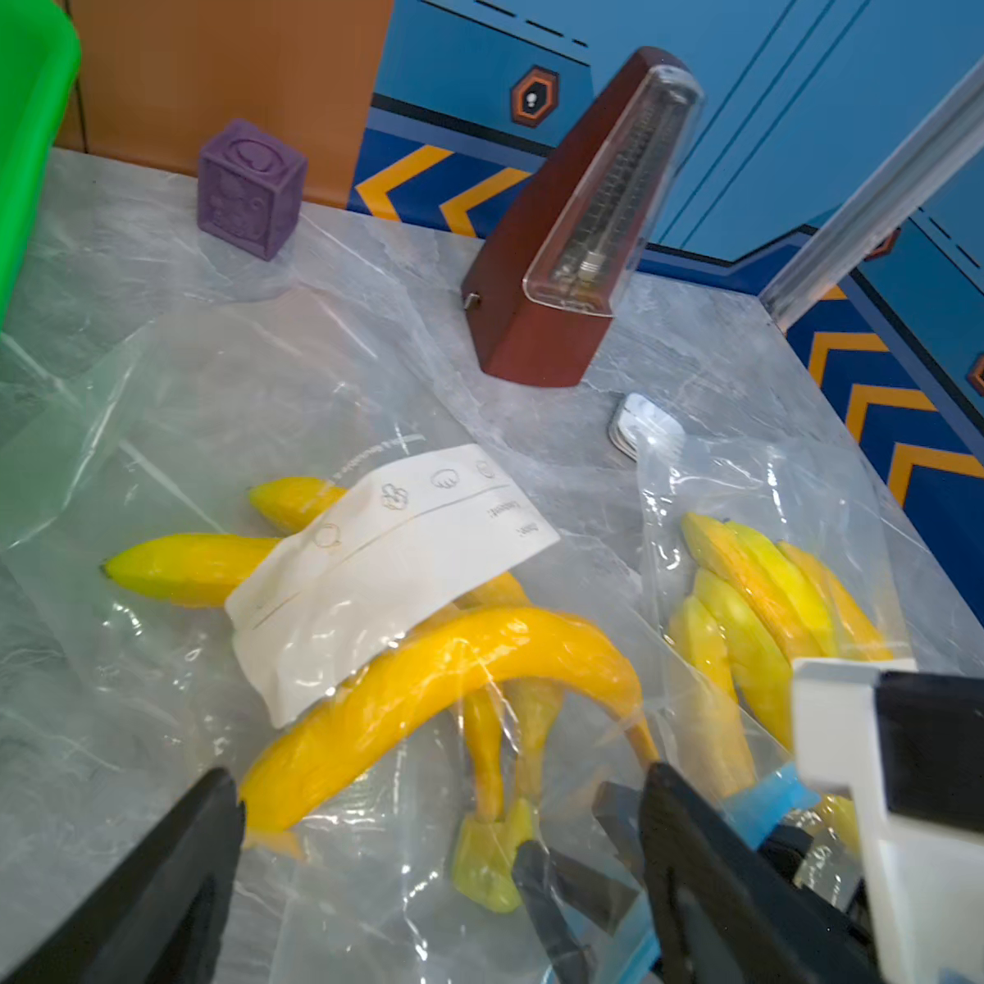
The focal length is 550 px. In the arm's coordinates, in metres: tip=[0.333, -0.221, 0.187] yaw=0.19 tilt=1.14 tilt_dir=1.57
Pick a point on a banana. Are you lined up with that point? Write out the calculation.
Banana: pixel (495, 644)
Where the gripper would land, going straight down: (281, 865)
Offset right in the image: about 0.059 m
Offset up in the image: about 0.066 m
Image right, in the arm's axes = (cos(yaw), sin(yaw)) = (cos(0.19), sin(0.19)) = (0.982, 0.189)
Image up, in the arm's axes = (-sin(yaw), cos(yaw)) = (-0.189, 0.982)
Move = offset right * image right + offset up * image up = 0.059 * (0.982, 0.189) + 0.066 * (-0.189, 0.982) = (0.045, 0.076) m
Target = tip + move = (0.333, -0.221) + (0.045, 0.076) = (0.378, -0.145) m
Distance to move = sqrt(0.045^2 + 0.076^2) = 0.088 m
Lined up (within 0.02 m)? 0.088 >= 0.02, so no
